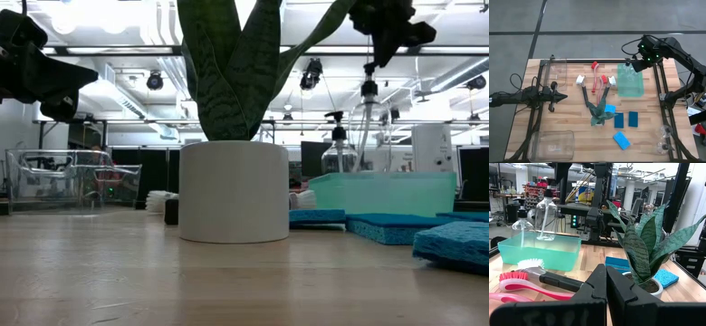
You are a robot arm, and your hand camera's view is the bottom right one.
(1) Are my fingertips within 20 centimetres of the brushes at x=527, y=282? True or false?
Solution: false
